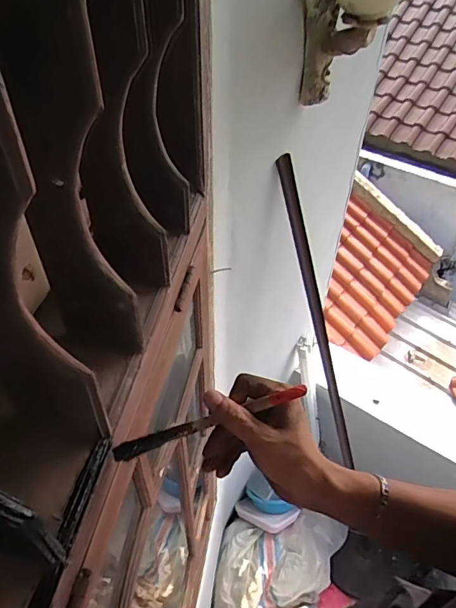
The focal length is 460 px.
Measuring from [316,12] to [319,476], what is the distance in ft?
2.356

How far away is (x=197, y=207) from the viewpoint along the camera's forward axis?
0.680 meters

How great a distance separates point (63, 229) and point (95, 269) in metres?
0.045

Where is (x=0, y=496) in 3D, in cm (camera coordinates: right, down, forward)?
(-13.7, 11.6, 27.7)

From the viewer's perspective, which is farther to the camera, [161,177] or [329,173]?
[329,173]

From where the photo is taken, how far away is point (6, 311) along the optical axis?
1.003 ft

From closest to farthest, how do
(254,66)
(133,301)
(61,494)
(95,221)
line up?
(61,494) < (133,301) < (95,221) < (254,66)

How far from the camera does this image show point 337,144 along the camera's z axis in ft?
4.505

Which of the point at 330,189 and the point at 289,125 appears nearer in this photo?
the point at 289,125

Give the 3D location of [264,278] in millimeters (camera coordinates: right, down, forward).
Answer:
(133, -94, 1692)

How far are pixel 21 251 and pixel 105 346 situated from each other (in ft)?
0.428

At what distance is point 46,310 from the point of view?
452 millimetres

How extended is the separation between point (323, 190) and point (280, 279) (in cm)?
36.0

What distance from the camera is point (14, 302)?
300mm

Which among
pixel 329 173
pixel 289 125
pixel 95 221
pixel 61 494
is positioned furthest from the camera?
pixel 329 173

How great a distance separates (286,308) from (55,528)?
4.733ft

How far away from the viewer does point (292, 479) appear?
1.272 ft

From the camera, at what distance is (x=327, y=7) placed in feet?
2.415

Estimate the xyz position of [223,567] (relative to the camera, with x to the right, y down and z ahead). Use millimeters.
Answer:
(-17, 1093, 1914)

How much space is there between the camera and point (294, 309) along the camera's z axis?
1.754 m

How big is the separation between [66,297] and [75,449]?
5.41 inches

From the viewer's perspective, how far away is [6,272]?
0.284m

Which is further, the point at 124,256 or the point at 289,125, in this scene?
the point at 289,125
